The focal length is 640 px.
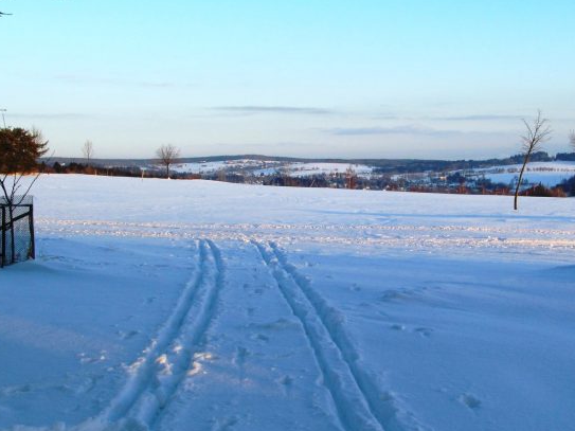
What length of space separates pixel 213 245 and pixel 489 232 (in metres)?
9.76

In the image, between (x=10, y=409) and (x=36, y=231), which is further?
(x=36, y=231)

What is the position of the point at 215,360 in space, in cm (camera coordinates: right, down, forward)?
(-65, 132, 591)

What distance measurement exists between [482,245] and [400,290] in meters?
8.76

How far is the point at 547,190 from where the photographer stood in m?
53.1

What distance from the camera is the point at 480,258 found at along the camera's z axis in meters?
13.9

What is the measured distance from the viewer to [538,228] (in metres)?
22.6

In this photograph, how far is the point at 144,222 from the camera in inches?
894

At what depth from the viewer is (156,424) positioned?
4.51 m

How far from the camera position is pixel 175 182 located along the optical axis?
50659 millimetres

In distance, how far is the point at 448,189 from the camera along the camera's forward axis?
5854cm

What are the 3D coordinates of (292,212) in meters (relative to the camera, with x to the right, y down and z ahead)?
(0.26, -0.15, 28.54)

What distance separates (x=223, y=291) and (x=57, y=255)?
464 centimetres

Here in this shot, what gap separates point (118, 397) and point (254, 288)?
16.1 ft

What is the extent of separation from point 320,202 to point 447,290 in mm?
25568

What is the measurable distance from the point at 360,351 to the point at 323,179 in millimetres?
65099

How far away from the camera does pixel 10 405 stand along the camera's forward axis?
473 centimetres

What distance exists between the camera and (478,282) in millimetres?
10078

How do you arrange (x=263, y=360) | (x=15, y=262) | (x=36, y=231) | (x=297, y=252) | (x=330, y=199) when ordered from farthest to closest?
(x=330, y=199), (x=36, y=231), (x=297, y=252), (x=15, y=262), (x=263, y=360)

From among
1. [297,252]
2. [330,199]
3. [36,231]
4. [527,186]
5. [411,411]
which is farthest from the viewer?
[527,186]

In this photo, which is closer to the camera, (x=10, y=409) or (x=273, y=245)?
(x=10, y=409)

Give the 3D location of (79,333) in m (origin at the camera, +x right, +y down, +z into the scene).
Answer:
(-2.13, 1.21, 6.82)
